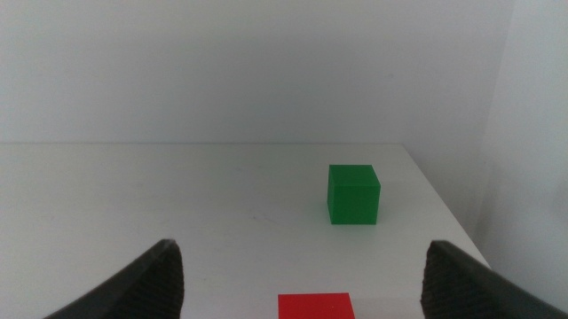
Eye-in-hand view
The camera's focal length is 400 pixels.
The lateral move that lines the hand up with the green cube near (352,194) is 6.6 centimetres right.
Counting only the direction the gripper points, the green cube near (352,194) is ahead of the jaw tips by 29.4 centimetres.
